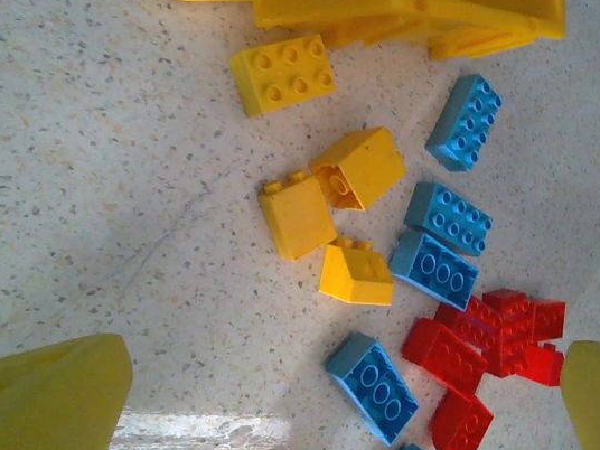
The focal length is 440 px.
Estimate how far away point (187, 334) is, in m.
0.219
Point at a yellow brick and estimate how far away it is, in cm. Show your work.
Location: (282, 73)
Opposite edges: (237, 87), (329, 59)
Size in the image = sqrt((329 - 237)^2 + (87 - 59)^2) = 96 px
Actual size ≈ 5.2 cm
Distance = focal length * actual size / size in the image = 440 * 5.2 / 96 = 23.8 cm
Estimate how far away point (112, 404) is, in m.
0.088
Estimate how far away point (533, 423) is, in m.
0.399
